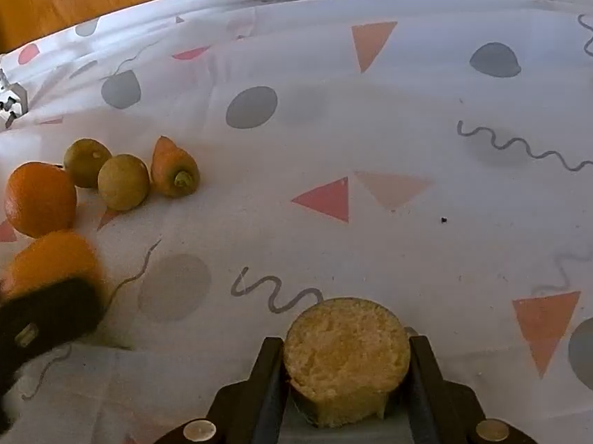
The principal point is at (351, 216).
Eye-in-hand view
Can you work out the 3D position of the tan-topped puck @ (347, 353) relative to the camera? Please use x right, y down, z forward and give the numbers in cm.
(0.1, 3.0, 10.4)
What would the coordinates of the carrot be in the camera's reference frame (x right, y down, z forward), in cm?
(-7.4, -2.8, 17.5)
